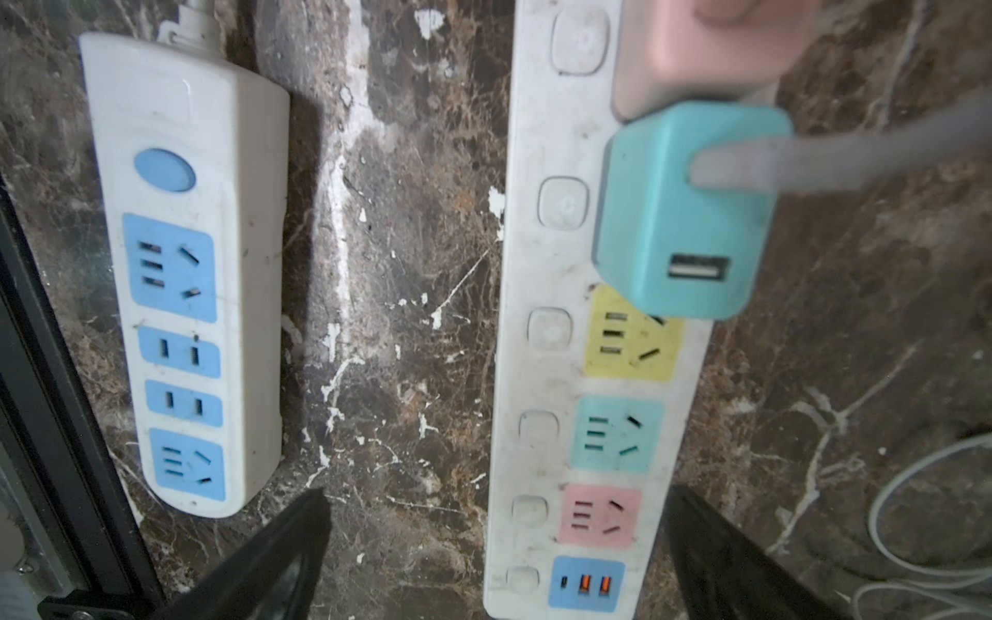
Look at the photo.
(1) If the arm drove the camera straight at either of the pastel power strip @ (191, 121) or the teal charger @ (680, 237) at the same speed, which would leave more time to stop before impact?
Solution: the pastel power strip
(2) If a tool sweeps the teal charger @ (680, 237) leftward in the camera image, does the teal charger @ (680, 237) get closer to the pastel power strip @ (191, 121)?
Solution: yes
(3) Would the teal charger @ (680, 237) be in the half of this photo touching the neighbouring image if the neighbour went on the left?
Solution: no
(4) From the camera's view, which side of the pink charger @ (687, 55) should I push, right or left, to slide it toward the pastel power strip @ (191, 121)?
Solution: right
